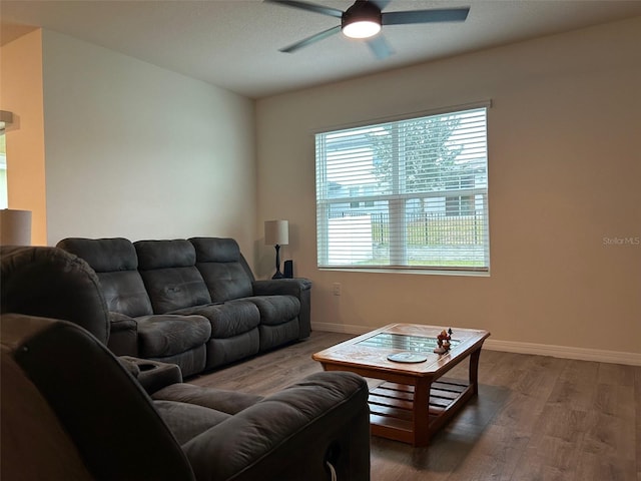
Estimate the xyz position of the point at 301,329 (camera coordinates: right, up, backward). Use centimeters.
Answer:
(-18, -86, -447)

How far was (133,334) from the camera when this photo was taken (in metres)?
2.95

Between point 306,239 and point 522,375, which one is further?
point 306,239

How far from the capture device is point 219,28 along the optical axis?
3641 mm

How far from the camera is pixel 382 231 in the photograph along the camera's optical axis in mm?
4805

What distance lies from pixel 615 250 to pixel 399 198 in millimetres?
1915

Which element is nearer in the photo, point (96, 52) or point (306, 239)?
point (96, 52)

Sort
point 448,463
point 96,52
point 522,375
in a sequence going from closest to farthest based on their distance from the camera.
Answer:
1. point 448,463
2. point 522,375
3. point 96,52

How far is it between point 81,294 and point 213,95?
4.49 m

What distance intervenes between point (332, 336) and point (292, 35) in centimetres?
288

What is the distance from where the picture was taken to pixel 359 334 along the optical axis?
15.8 feet

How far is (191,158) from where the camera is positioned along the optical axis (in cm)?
480

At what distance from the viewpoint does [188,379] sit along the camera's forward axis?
3371 millimetres

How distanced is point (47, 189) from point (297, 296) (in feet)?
7.52

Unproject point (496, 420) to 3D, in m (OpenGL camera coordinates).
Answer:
(0.96, -0.99, -2.52)

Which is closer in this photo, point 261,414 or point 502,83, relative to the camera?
point 261,414

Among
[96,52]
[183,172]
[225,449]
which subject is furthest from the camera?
[183,172]

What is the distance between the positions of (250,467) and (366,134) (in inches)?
167

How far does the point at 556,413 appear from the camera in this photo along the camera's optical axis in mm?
2604

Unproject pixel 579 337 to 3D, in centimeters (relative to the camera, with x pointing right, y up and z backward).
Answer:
(213, -79, -378)

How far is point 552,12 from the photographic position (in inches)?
136

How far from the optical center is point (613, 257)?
3.65 m

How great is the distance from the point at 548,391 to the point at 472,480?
1351mm
